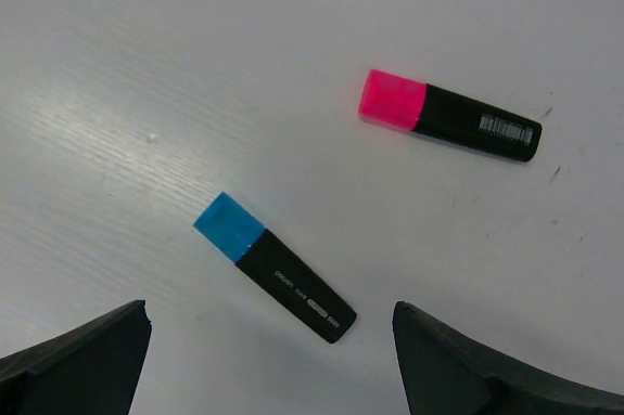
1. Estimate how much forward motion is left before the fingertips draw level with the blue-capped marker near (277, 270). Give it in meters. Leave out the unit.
0.064
